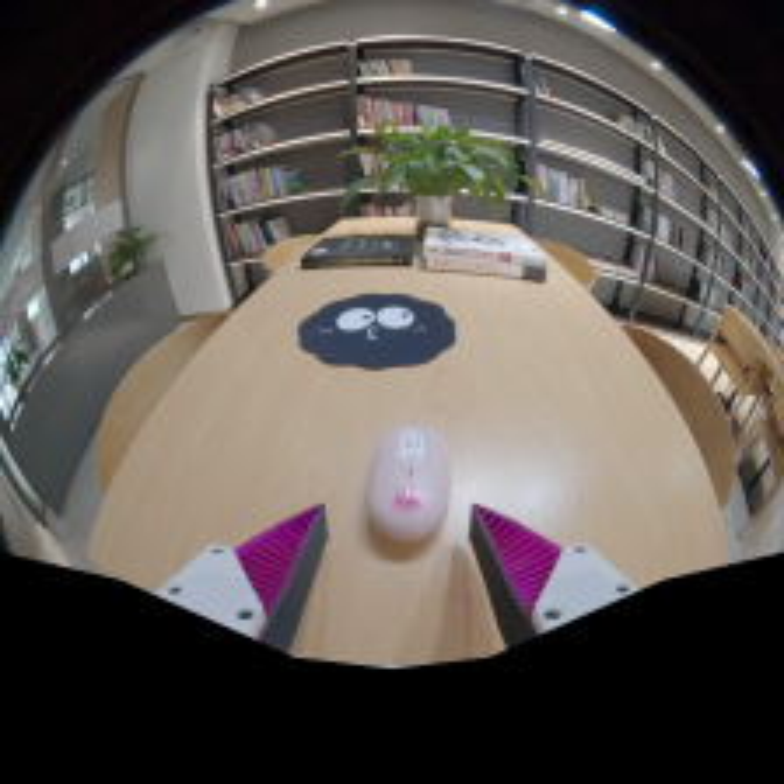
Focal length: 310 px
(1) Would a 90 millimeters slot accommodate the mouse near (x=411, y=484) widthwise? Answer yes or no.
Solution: yes
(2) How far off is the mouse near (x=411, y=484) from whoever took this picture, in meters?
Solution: The depth is 0.197 meters.
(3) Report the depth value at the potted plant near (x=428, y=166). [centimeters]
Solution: The depth is 55.5 centimeters.
